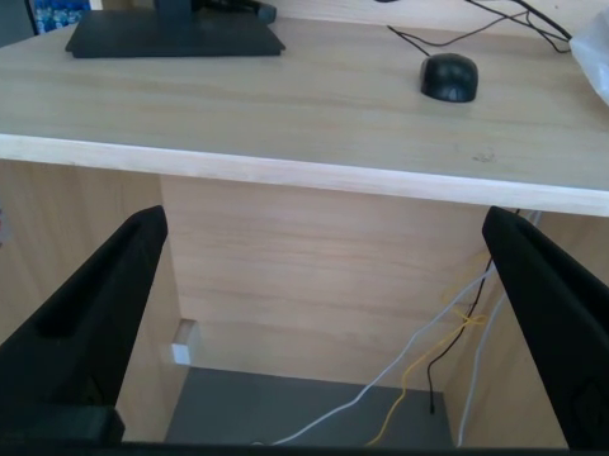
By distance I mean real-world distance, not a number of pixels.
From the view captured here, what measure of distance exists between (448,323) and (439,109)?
70.0 cm

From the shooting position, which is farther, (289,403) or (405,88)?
(289,403)

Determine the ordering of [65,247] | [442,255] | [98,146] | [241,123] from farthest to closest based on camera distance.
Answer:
[442,255]
[65,247]
[241,123]
[98,146]

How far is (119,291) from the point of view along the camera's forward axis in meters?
0.095

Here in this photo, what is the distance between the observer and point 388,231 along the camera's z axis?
807 mm

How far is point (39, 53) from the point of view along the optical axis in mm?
369

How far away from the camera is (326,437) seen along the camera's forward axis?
39.15 inches

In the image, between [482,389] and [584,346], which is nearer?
[584,346]

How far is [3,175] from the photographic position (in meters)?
0.375

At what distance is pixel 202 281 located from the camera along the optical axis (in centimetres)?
91.5

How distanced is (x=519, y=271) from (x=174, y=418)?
106.9 centimetres

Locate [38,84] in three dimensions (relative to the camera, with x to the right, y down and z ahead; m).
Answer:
(-0.199, -0.108, 0.302)

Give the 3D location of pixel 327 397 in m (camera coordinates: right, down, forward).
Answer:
(0.057, 0.437, 1.055)

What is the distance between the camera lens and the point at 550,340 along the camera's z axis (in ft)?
0.323

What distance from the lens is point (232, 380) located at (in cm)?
107.8

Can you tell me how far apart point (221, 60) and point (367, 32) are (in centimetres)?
25.2

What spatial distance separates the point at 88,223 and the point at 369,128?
413 mm

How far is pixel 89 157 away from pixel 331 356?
0.915 meters

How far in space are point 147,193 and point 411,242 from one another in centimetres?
50.3

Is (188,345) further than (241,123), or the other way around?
(188,345)

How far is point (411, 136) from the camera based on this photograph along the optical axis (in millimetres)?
273

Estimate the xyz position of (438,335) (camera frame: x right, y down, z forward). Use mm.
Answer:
(303, 246, 944)

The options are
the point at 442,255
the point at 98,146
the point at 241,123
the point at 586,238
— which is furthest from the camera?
the point at 442,255
